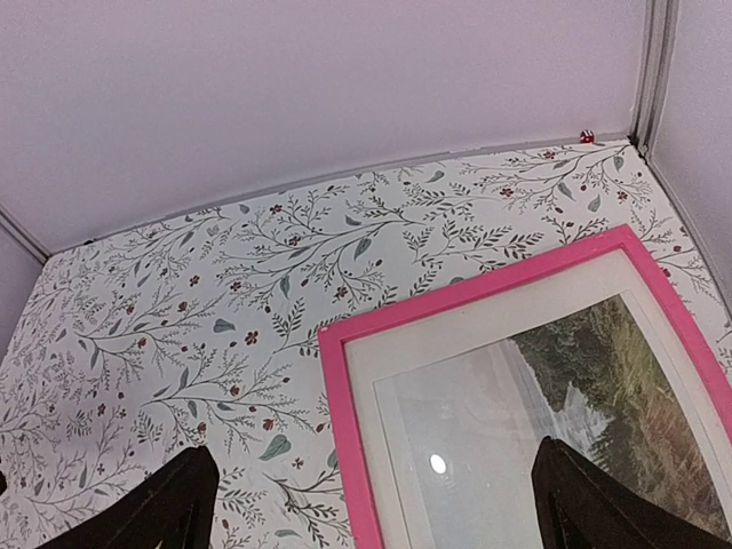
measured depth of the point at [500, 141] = 0.495 m
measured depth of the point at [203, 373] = 0.388 m
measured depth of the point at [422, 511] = 0.258 m
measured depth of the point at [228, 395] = 0.364 m
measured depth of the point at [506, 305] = 0.338 m
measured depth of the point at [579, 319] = 0.311 m
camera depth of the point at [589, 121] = 0.456 m
